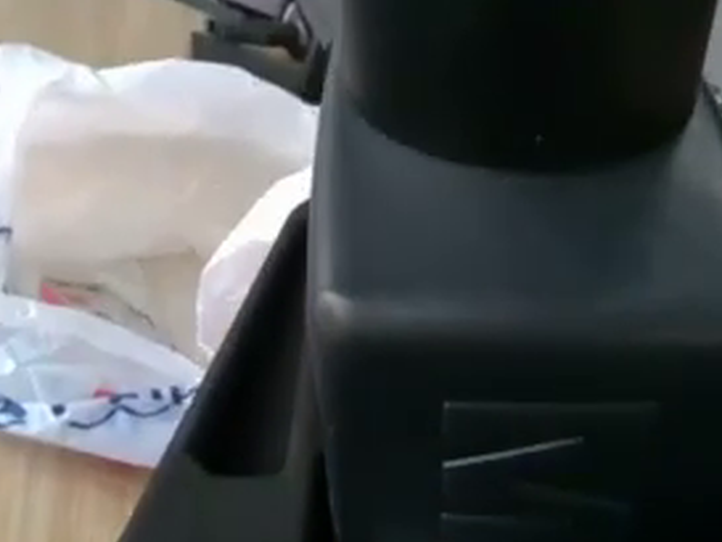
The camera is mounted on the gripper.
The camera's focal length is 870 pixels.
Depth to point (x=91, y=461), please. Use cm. Roughly 31.0 centimeters.
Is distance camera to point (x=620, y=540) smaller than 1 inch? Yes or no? no
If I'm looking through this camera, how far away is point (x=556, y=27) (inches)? Roughly 2.5 inches from the viewpoint.
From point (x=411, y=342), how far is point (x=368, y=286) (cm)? That's roughly 0.5 centimeters.
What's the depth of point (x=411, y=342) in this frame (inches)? Point (x=411, y=342) sits about 2.5 inches away.
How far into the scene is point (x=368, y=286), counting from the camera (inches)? Close to 2.6 inches.
